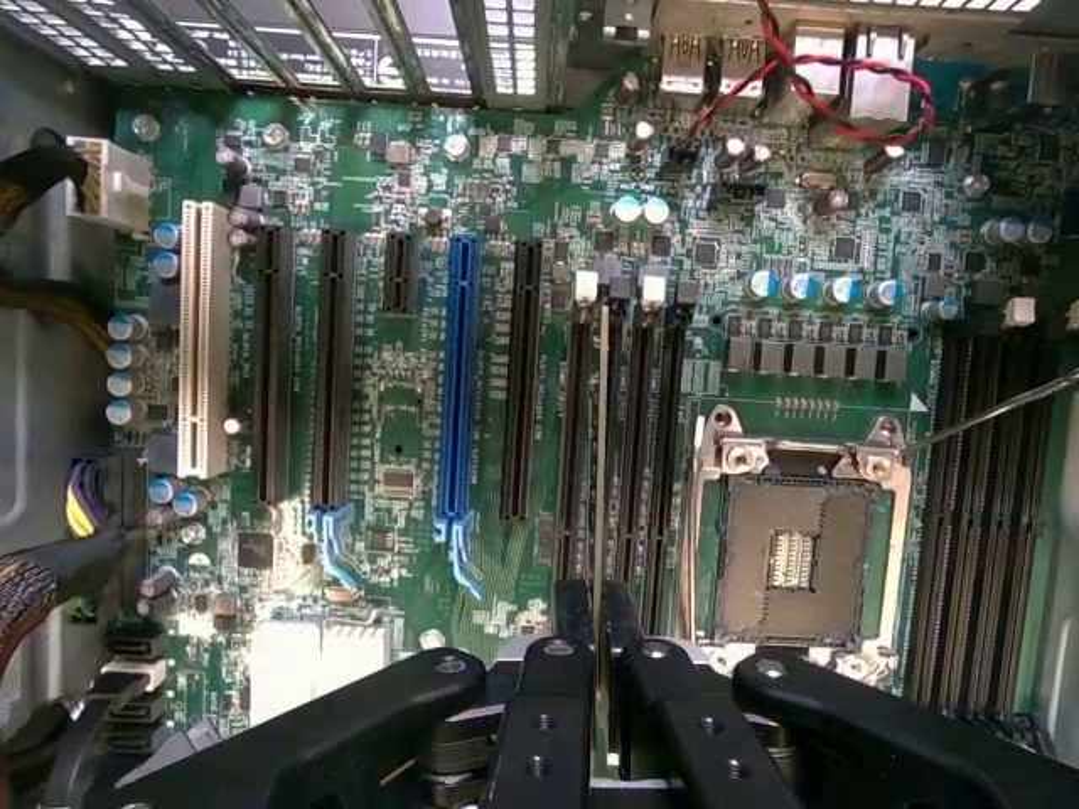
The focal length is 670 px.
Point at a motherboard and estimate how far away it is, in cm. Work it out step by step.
Pixel: (447, 354)
Opposite edges: (110, 416), (937, 387)
Apparent span = √((937 - 110)² + (416 - 387)²) = 828 px
Physical span ≈ 27.0 cm
Depth = focal length × physical span / apparent span = 670 × 27.0 / 828 = 21.8 cm
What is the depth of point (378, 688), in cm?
9.5
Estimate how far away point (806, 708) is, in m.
0.094
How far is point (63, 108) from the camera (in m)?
0.196
